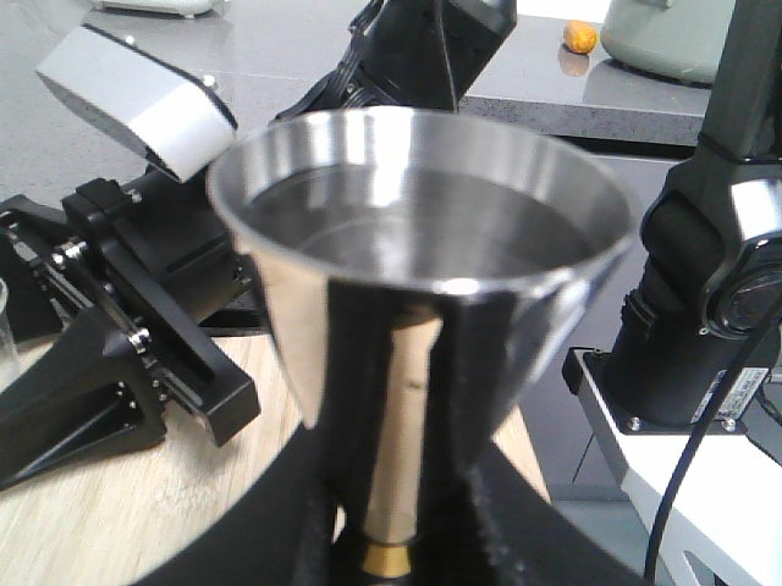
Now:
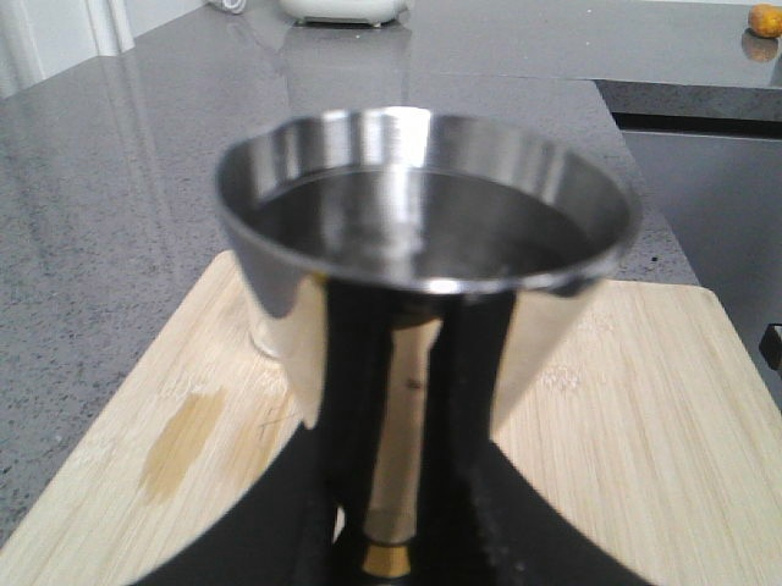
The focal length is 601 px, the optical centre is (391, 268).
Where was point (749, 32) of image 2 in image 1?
[564, 47]
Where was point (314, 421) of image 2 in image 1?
on the gripper
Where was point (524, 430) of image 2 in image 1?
hidden
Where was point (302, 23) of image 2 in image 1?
[100, 9]
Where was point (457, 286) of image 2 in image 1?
moved
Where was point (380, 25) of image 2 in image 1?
[193, 16]
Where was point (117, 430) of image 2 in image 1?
out of view
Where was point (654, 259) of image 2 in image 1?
hidden
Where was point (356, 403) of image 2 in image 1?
on the gripper
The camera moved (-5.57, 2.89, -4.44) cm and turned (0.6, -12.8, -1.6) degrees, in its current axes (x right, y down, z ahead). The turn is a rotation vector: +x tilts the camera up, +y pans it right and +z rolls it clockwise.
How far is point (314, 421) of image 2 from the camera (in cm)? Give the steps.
In image 1: it moves with the camera, so can't triangulate
Depth ≈ 8.1 cm
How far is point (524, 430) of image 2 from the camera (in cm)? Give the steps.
In image 1: hidden, so can't triangulate
Depth ≈ 24.4 cm
